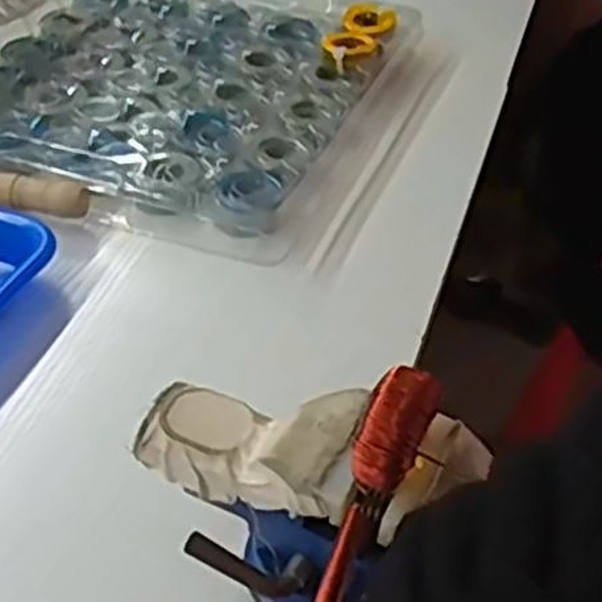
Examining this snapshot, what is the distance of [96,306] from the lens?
0.494 m

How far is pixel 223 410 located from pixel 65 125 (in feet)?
1.071

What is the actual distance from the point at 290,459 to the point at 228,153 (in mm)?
308

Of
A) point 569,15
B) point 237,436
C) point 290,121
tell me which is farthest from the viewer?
point 569,15

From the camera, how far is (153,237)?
52.9 cm

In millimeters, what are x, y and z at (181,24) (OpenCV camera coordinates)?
(-96, -220, 708)

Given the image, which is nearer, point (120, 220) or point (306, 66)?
point (120, 220)

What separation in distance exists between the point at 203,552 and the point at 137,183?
281 millimetres

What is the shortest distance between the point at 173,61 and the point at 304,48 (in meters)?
0.103

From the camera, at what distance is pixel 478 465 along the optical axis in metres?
0.311

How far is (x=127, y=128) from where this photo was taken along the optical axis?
0.594 m

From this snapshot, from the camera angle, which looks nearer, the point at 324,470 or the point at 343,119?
the point at 324,470

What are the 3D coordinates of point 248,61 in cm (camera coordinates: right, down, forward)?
(-4.0, -17.9, 66.5)

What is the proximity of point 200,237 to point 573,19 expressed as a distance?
0.700 meters

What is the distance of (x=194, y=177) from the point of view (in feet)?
1.822

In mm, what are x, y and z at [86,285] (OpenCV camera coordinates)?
(-130, -9, 527)

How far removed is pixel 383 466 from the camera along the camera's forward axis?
281 millimetres

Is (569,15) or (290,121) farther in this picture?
(569,15)

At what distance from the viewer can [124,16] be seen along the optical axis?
72.2 cm

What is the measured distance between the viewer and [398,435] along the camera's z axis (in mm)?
280

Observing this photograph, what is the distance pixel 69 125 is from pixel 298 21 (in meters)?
0.225

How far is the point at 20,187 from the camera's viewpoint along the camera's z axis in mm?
536

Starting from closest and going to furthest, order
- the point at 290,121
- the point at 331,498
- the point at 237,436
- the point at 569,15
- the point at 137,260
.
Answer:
the point at 331,498 < the point at 237,436 < the point at 137,260 < the point at 290,121 < the point at 569,15
